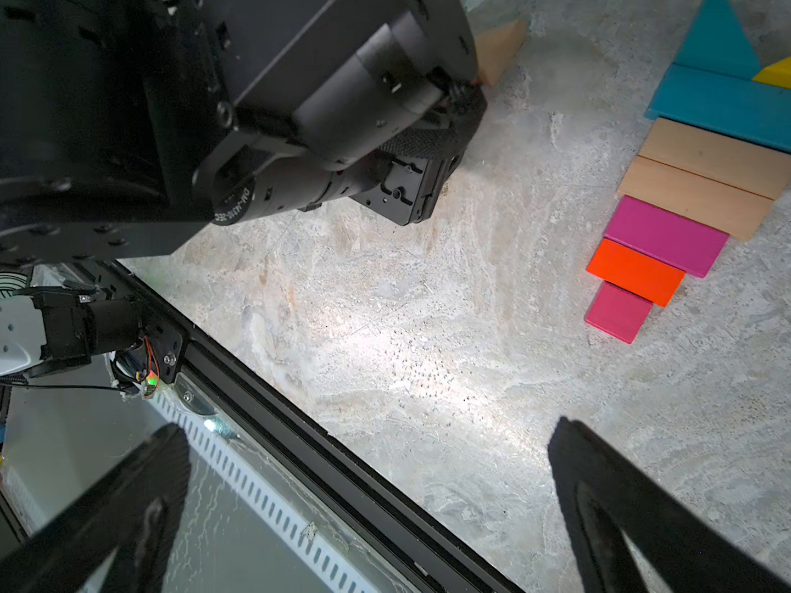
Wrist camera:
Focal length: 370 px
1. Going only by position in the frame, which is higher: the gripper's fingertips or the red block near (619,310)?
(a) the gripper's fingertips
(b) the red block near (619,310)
b
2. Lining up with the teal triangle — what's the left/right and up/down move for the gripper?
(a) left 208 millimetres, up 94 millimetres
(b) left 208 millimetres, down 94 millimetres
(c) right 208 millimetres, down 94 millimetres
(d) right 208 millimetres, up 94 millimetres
d
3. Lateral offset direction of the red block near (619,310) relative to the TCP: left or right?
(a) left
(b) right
b
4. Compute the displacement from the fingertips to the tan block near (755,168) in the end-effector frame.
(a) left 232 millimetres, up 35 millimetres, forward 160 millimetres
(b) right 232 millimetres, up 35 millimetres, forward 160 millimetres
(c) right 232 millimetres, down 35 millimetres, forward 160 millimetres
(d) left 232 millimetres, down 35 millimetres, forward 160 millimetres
b
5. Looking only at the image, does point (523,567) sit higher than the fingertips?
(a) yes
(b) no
b
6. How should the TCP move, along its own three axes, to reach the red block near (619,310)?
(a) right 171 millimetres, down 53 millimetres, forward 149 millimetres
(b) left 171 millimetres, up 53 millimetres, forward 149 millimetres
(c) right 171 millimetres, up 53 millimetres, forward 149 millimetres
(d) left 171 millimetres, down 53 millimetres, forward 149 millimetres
a
